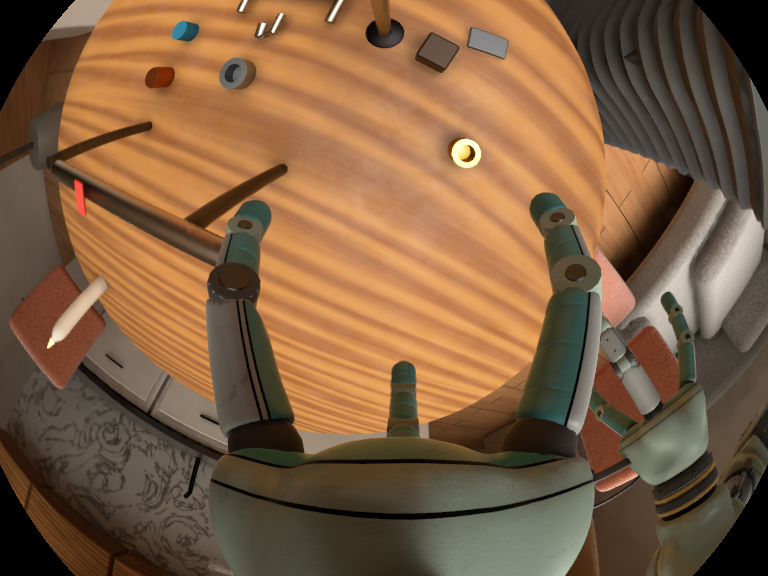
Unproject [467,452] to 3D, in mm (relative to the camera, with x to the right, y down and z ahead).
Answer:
(12, 24, 30)

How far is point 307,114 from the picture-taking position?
0.766 ft

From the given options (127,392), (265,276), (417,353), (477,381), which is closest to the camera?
(265,276)

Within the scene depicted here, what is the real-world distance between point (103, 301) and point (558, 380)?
104.4 centimetres

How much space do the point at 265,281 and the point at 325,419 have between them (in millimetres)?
518

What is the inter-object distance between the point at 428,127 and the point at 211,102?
0.278 meters

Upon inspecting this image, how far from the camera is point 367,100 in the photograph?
0.736ft

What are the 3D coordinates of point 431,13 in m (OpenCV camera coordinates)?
(0.051, -0.292, 0.153)

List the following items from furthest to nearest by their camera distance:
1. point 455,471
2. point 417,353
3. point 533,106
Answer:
point 417,353, point 533,106, point 455,471

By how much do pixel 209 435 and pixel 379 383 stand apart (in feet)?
4.215

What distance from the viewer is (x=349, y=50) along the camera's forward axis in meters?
0.187

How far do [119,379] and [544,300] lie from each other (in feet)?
6.738

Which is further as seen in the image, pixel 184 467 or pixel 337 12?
pixel 184 467

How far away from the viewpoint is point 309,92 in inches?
8.54

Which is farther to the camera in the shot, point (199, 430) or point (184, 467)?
point (184, 467)

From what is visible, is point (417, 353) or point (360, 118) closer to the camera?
point (360, 118)

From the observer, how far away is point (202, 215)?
0.463 feet

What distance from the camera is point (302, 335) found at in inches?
17.88

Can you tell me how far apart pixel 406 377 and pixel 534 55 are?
14.29 inches

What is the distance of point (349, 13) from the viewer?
0.512 ft

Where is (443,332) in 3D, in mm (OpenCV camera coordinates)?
(104, 78, 431)

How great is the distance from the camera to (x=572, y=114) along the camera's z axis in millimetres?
201

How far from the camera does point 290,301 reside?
404 millimetres
